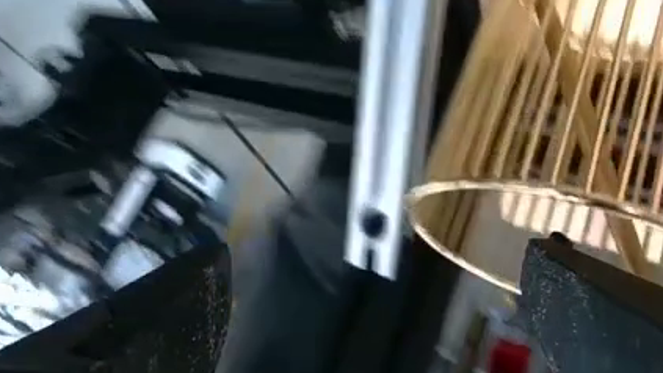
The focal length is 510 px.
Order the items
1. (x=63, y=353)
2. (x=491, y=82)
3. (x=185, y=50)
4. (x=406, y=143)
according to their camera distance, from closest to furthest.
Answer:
(x=63, y=353), (x=491, y=82), (x=406, y=143), (x=185, y=50)

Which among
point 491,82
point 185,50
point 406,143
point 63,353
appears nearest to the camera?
point 63,353

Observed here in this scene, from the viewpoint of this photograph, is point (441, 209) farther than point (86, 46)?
No

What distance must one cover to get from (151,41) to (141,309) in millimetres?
284

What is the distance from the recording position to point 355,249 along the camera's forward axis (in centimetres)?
19.8

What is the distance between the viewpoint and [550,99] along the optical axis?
13.9 cm

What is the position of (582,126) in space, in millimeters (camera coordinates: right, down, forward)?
(66, -16, 131)

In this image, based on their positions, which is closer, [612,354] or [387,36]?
[612,354]

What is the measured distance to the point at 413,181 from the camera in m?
0.181

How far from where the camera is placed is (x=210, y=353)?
9.2cm

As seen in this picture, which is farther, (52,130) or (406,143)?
(52,130)

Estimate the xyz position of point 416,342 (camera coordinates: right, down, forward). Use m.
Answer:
(0.031, 0.056, 0.185)

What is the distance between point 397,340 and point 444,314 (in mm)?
20

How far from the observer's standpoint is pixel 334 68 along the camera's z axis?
258 millimetres

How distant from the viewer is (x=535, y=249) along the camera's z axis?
0.329 feet

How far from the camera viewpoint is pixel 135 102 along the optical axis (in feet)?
1.123

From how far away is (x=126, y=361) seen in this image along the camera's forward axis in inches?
2.49

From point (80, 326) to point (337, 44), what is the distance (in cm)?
21.4

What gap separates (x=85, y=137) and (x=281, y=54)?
15.1cm

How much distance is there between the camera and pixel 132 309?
0.072 m

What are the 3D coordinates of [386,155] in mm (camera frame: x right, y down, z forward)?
(19, -11, 176)

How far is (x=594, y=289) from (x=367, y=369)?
11.9cm

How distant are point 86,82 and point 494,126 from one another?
0.291 m
